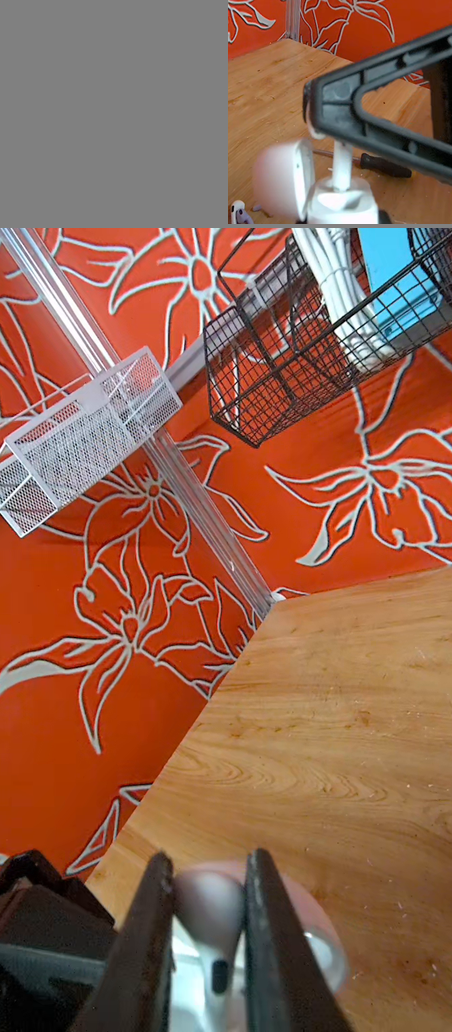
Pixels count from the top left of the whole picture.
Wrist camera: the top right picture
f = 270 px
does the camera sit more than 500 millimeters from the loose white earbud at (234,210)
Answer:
No
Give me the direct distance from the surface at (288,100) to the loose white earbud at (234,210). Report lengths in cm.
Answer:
26.7 centimeters
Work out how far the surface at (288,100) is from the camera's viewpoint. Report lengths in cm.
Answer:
58.1 centimeters
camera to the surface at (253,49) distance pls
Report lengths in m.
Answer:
0.807 meters
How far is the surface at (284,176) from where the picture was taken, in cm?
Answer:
8.2 centimeters
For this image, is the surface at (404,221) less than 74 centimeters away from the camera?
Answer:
Yes
